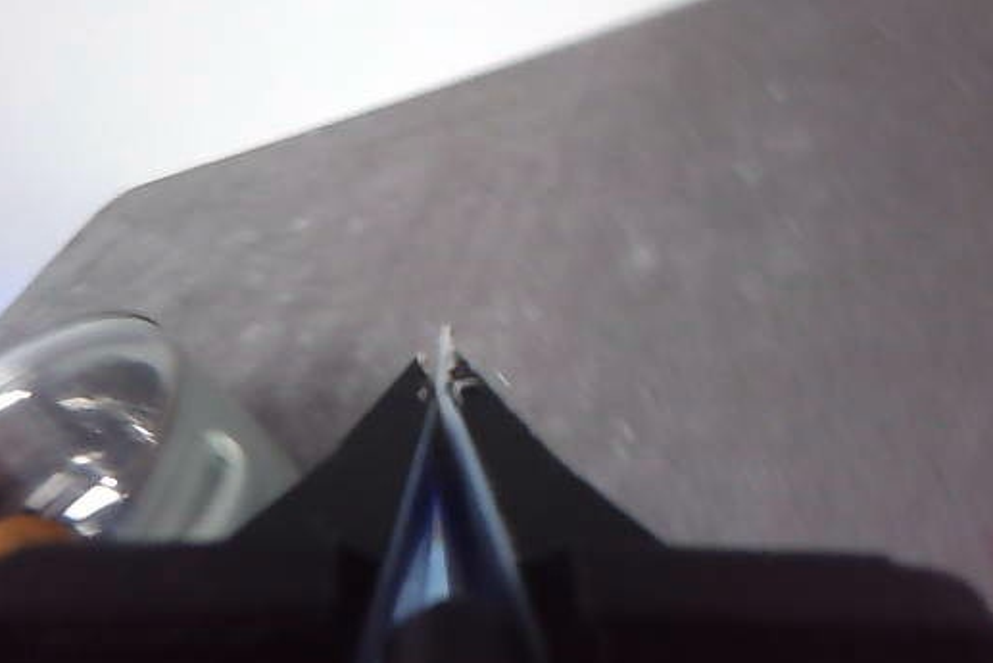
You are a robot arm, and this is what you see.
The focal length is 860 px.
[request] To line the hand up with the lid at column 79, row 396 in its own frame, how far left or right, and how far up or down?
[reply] It's 19.5cm left and 19.3cm down.
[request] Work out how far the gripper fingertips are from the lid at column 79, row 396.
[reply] About 39.8cm from the lid at column 79, row 396.
